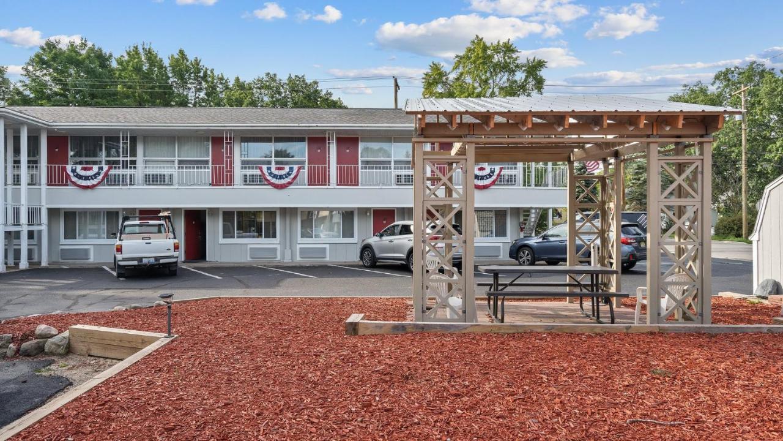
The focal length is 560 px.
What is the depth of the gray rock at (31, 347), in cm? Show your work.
Opposite edges: (18, 349), (47, 340)
Actual span ≈ 39.8 cm
Apparent span = √((47 - 18)² + (349 - 340)²) = 30 px
Depth = focal length × actual span / apparent span = 560 × 39.8 / 30 = 742.9 cm
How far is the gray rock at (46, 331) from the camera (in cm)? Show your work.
Opposite edges: (34, 331), (58, 331)
Actual span ≈ 34.2 cm
Apparent span = 58 - 34 = 24 px
Depth = focal length × actual span / apparent span = 560 × 34.2 / 24 = 798.0 cm
